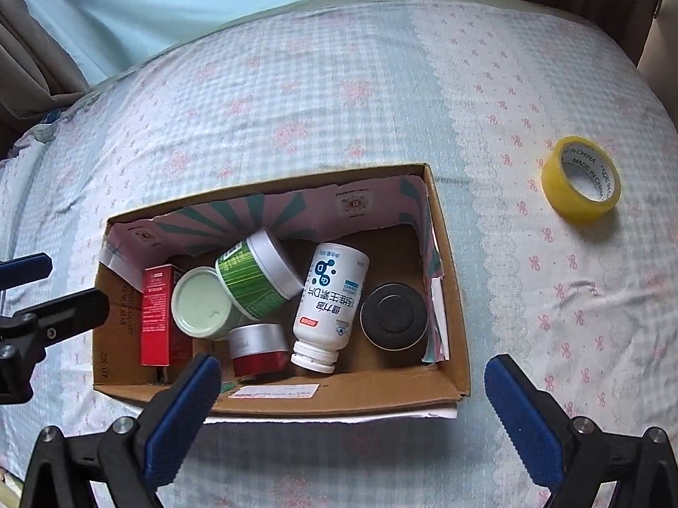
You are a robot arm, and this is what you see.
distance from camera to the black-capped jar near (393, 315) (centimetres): 24.1
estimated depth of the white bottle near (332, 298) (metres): 0.249
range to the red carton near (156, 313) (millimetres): 272
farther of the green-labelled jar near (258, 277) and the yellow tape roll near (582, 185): yellow tape roll
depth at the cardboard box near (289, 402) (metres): 0.194
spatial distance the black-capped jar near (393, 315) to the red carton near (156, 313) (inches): 9.2
